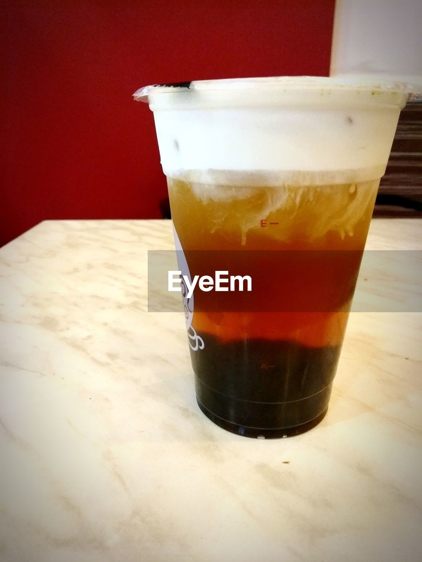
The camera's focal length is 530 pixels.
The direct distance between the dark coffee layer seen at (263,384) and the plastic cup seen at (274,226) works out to 2.8 in.
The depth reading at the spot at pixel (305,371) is 9.0 in.
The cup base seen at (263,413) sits 9.2 in from the camera.
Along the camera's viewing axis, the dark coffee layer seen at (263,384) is 9.0 in out.
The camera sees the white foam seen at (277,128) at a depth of 7.3 in.
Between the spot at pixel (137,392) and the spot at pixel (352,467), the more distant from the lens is the spot at pixel (137,392).
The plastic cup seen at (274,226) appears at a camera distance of 7.9 in.
